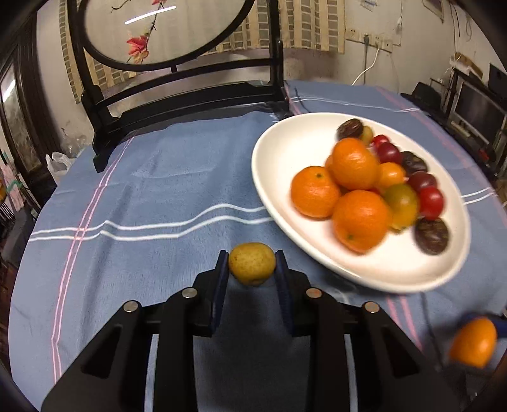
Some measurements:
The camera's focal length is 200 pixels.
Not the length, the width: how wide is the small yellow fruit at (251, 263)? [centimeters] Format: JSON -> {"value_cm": 2.8}
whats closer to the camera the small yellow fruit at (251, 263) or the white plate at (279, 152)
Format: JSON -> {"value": "small yellow fruit"}
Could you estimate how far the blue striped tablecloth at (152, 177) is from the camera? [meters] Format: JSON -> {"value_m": 0.225}
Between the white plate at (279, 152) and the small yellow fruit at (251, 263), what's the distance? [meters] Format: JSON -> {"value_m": 0.140}
